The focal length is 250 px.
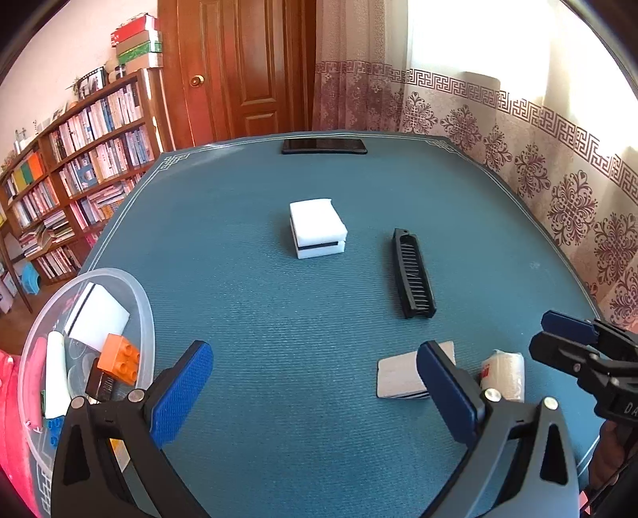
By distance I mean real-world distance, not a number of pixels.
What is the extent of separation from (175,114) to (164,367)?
4.474ft

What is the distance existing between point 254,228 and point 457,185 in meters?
0.341

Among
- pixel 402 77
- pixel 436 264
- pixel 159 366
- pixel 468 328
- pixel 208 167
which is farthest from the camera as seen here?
pixel 402 77

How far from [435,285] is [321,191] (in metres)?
0.199

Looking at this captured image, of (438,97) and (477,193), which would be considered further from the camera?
(438,97)

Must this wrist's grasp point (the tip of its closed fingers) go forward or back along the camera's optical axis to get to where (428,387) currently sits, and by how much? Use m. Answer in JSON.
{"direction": "back", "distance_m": 0.038}

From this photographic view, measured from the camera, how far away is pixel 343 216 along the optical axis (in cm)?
28.6

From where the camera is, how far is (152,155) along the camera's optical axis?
946 mm

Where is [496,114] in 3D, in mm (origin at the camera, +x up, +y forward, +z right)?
(344, 335, 394)

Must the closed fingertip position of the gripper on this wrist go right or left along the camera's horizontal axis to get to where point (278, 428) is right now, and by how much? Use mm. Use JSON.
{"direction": "left", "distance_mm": 24}

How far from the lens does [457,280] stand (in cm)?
21.7

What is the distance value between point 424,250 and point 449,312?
7.9cm

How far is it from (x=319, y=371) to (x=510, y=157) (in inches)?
21.30

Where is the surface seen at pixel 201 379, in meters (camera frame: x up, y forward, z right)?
(-0.047, 0.093, -0.050)

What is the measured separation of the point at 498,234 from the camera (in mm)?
268

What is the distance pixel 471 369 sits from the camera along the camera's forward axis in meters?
0.156

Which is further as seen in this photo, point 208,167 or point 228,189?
point 208,167

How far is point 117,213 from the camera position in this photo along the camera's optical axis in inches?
12.73

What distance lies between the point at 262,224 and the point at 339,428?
0.740 ft

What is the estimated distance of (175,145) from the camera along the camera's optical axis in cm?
107.3

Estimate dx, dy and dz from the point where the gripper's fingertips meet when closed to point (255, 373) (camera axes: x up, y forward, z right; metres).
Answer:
(-0.038, 0.032, -0.042)

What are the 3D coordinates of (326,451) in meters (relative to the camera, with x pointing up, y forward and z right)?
(-0.114, 0.126, 0.007)

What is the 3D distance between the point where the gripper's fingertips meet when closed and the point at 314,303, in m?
0.073

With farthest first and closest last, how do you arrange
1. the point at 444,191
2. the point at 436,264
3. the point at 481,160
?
the point at 481,160
the point at 444,191
the point at 436,264

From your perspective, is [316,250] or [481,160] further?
[481,160]

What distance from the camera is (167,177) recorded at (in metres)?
0.394

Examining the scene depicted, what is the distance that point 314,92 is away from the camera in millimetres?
866
